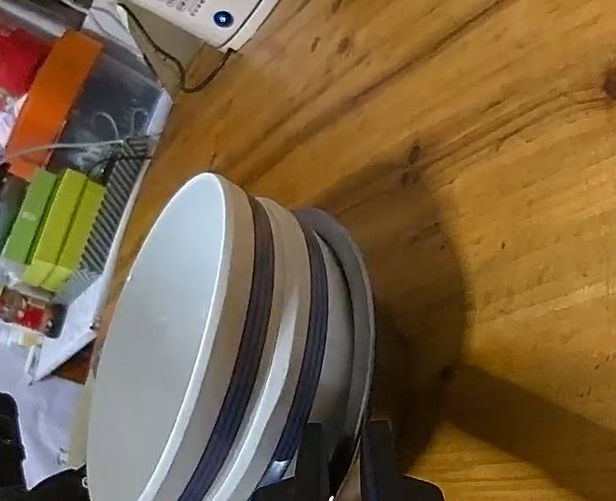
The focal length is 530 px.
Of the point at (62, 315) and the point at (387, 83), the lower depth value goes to the point at (387, 83).
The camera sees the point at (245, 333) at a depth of 11.3 centimetres.
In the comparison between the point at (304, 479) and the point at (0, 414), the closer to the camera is the point at (304, 479).
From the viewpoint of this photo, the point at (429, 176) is 19.8 centimetres away.
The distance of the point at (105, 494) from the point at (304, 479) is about 8.3 centimetres.
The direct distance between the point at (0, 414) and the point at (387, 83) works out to 28.2 centimetres.
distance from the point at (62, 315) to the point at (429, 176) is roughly 89.7 centimetres
